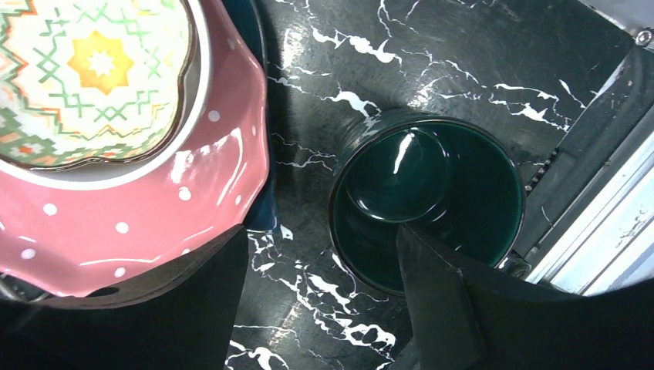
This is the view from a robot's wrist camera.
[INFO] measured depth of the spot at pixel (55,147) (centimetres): 14.6
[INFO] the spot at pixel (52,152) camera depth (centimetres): 14.4
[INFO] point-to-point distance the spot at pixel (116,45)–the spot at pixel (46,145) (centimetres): 5.5
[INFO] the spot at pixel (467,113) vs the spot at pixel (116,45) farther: spot at pixel (467,113)
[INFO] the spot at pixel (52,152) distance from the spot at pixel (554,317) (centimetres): 18.4
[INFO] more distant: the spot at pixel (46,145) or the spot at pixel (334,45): spot at pixel (334,45)
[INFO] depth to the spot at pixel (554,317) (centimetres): 4.9
